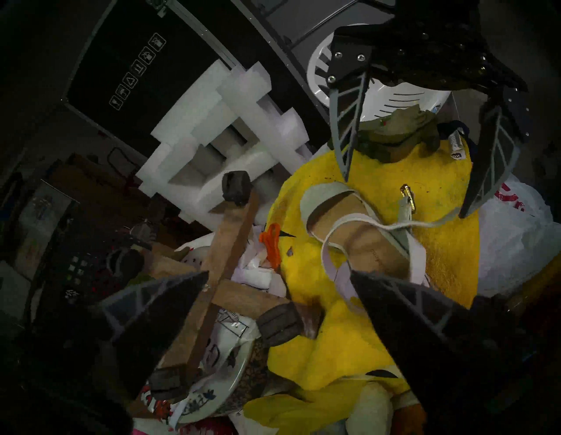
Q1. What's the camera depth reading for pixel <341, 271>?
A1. About 22 cm

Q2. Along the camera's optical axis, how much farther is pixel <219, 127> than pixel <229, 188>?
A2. About 54 cm

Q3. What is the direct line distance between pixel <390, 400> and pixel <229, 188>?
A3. About 35 cm

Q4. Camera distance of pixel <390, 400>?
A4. About 21 cm

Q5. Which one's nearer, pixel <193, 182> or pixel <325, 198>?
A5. Pixel <325, 198>

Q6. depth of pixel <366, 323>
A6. About 23 cm

